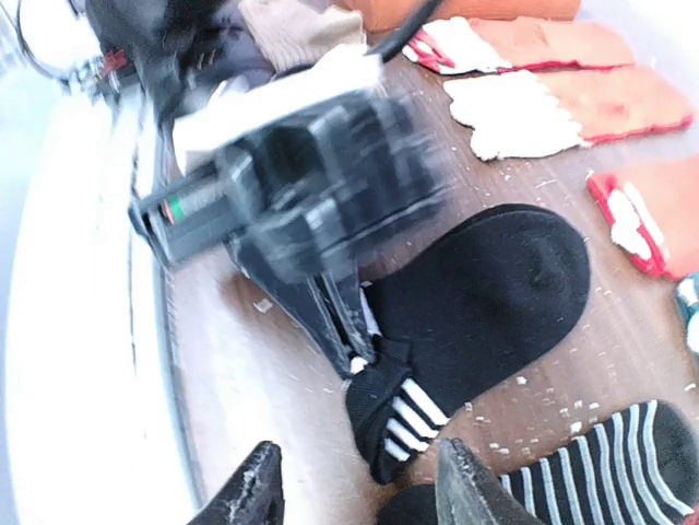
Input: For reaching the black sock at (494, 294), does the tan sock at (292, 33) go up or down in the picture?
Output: down
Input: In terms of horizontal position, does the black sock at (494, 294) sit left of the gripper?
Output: no
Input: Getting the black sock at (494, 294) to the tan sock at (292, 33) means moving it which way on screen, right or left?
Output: left
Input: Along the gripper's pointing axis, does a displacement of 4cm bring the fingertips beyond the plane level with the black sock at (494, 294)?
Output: no
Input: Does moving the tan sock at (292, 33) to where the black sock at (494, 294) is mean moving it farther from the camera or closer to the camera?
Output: closer
